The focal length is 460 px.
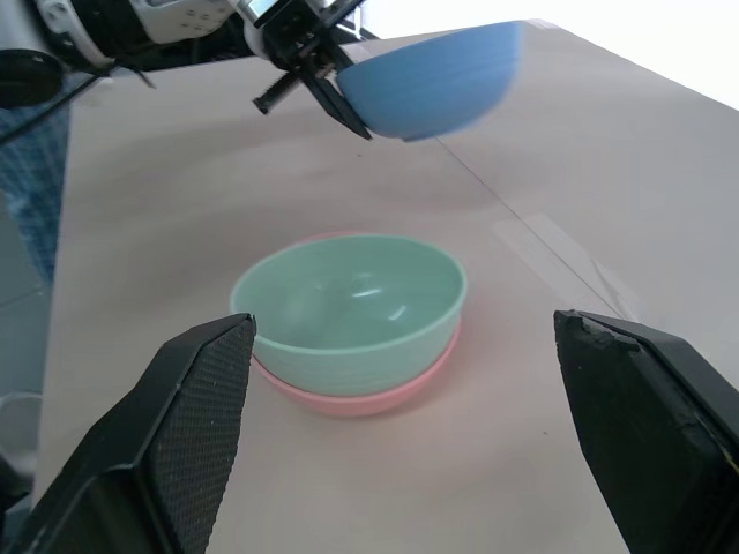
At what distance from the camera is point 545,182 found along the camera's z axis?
0.48m

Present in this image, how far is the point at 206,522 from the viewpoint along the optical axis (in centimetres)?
7.2

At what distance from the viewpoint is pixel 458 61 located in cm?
28.6

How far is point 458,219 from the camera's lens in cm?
42.7

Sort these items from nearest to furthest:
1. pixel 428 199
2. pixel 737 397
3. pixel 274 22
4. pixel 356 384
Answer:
1. pixel 737 397
2. pixel 356 384
3. pixel 274 22
4. pixel 428 199

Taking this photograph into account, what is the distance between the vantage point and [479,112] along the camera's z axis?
32.0 centimetres

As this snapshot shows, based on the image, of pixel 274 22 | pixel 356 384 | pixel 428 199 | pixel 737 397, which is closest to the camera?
pixel 737 397

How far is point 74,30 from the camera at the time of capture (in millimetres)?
320

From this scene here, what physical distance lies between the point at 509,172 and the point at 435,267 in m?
0.25

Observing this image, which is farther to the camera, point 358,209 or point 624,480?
point 358,209

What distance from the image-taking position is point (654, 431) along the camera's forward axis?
66mm

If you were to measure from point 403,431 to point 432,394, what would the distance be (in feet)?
0.11

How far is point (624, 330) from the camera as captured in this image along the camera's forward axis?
7.7 cm

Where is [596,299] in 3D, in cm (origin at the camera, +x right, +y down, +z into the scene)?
(18.7, 1.9, 36.2)

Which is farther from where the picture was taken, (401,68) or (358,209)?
(358,209)

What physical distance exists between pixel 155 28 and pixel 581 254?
1.276ft

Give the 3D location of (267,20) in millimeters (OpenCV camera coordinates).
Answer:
(-69, -184, 323)

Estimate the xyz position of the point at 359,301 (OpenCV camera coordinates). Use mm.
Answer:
(-3, 18, 317)

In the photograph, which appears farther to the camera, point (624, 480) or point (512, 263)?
point (512, 263)

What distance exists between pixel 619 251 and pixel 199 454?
0.42 meters

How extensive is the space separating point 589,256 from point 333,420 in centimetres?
27.0

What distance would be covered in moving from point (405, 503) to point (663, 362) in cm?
21.2

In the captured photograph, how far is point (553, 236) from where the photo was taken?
0.42 metres
